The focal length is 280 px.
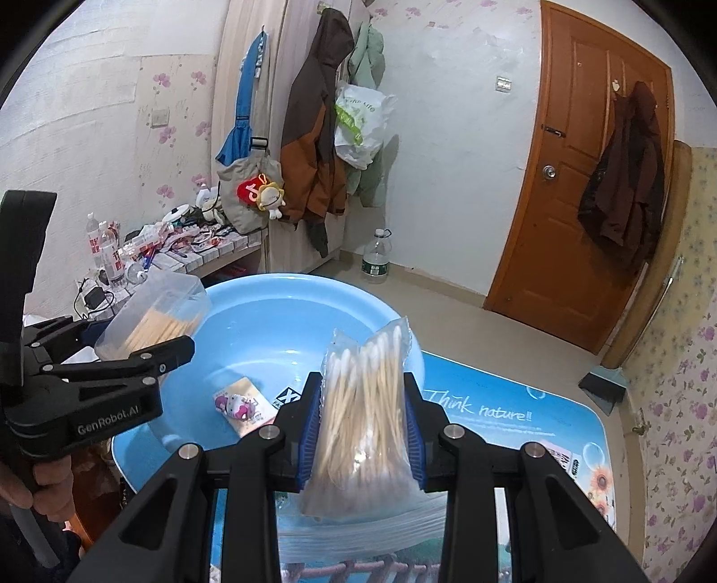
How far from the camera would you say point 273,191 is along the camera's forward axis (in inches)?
35.31

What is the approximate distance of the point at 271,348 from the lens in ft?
1.08

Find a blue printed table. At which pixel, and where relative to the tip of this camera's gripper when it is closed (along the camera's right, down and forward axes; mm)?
[515, 417], offset (202, 106, 166)

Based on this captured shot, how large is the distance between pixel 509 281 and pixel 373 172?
964mm

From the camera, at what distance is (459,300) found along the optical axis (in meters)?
1.62

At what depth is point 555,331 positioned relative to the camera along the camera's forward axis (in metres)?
1.39

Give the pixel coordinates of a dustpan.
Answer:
(602, 386)

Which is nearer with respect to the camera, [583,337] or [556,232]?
[556,232]

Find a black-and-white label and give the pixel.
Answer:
[287, 397]

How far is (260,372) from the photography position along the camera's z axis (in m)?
0.31

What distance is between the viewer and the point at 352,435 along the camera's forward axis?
9.8cm

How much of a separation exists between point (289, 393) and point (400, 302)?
1.29m

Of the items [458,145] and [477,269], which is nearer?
[458,145]

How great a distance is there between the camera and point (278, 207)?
39.27 inches

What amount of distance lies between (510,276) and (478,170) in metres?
0.62

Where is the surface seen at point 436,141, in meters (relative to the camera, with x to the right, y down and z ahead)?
(0.418, -0.894, 1.247)

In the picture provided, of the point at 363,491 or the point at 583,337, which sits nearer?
the point at 363,491

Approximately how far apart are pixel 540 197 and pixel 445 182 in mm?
535

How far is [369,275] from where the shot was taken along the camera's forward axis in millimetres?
1645

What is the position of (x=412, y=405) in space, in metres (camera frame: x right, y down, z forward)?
(0.019, 0.035, 0.093)
